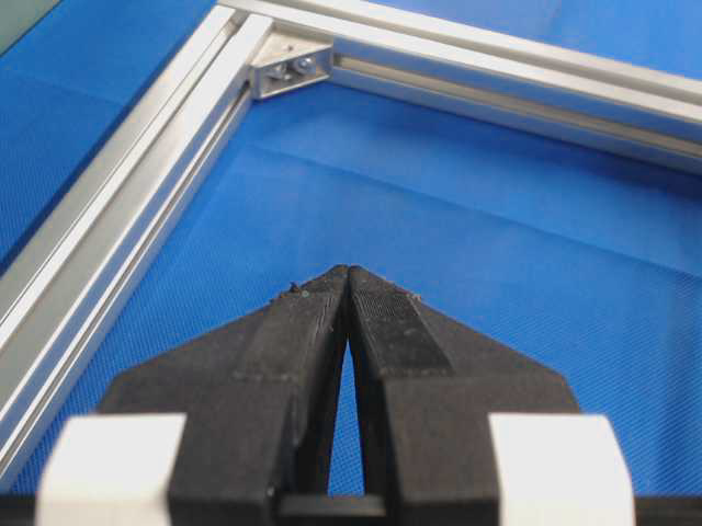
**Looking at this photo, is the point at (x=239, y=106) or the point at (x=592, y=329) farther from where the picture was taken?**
the point at (x=239, y=106)

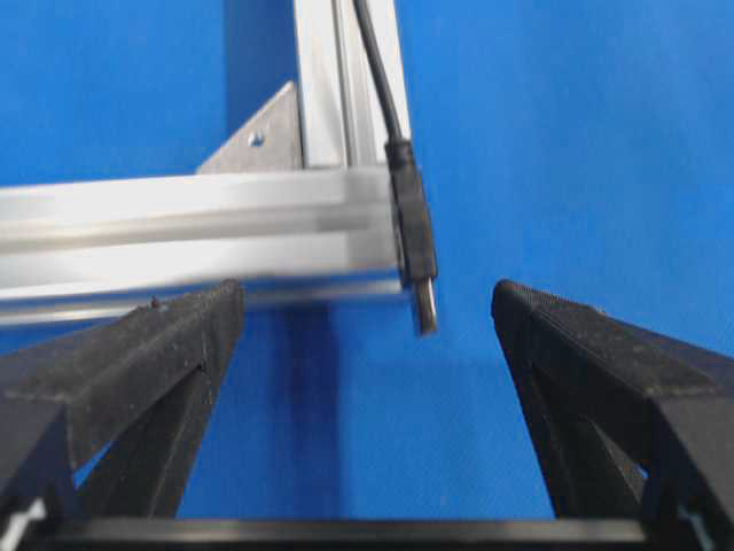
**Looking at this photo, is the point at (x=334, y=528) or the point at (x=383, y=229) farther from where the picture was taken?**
the point at (x=383, y=229)

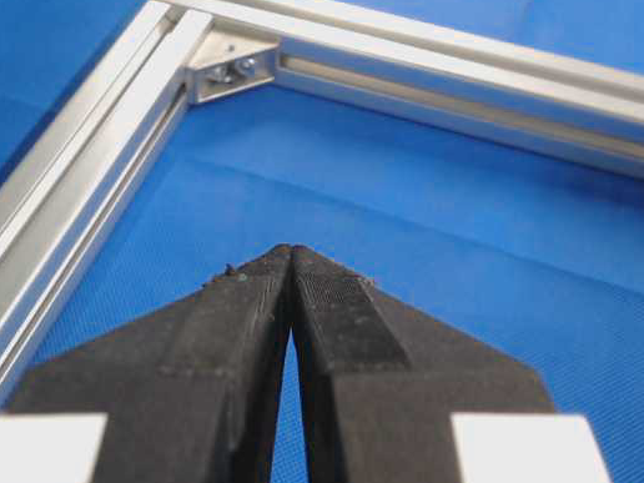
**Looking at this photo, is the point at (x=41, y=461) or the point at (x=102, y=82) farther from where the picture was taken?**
the point at (x=102, y=82)

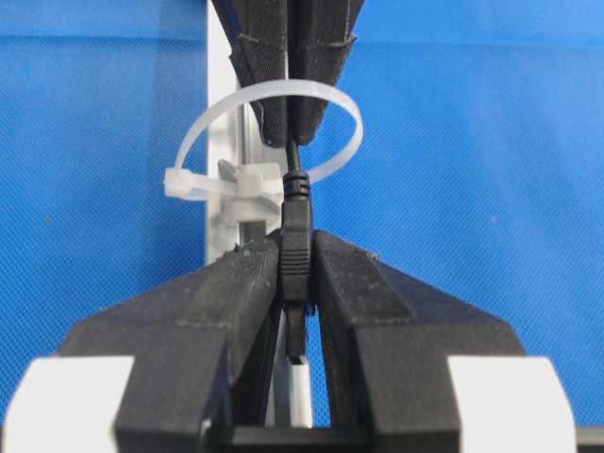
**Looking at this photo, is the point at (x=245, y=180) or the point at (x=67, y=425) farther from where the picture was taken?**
the point at (x=245, y=180)

